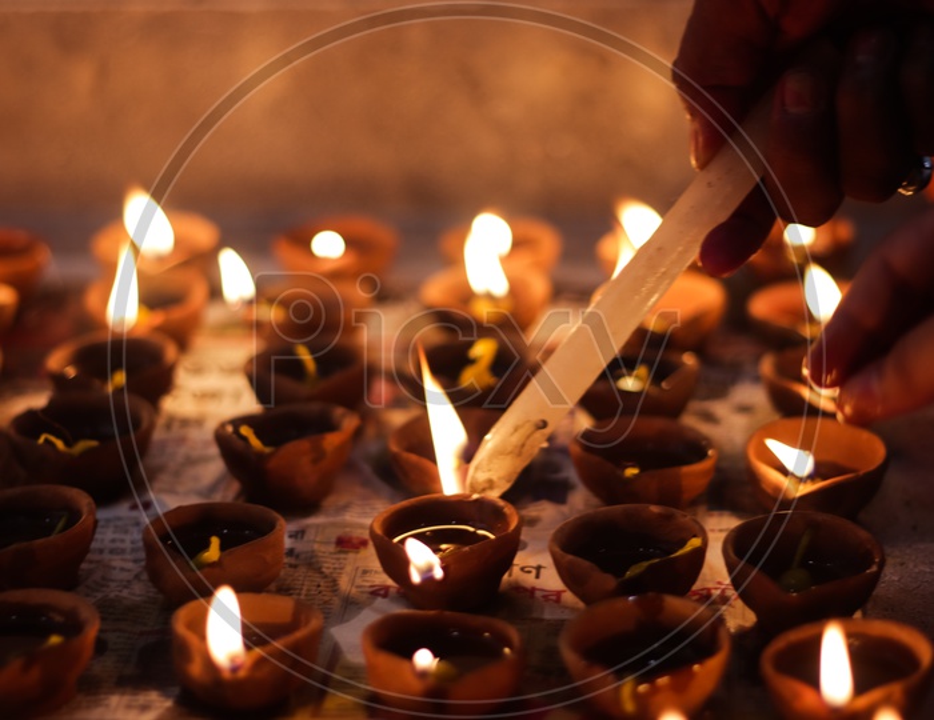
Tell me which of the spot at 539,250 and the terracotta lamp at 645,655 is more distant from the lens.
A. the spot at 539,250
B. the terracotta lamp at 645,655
A
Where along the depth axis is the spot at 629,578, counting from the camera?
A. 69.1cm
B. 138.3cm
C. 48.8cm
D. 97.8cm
A
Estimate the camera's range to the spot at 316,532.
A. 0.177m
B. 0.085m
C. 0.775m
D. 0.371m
C
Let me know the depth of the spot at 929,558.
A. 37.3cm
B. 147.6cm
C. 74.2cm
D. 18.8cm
C
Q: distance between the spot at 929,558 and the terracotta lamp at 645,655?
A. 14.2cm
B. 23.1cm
A
